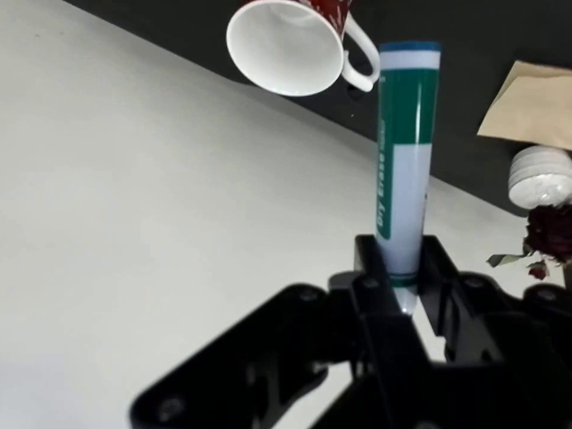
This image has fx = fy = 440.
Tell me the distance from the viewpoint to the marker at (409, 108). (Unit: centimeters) It's 13.0 cm away.
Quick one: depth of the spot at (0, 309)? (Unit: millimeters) Somewhere near 477 mm.
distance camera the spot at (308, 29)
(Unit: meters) It's 0.360 m away.
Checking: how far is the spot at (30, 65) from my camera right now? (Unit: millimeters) 538 mm.
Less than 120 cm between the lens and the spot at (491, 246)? yes
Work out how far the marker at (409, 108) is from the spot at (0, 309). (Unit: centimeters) 49.9 cm or so.
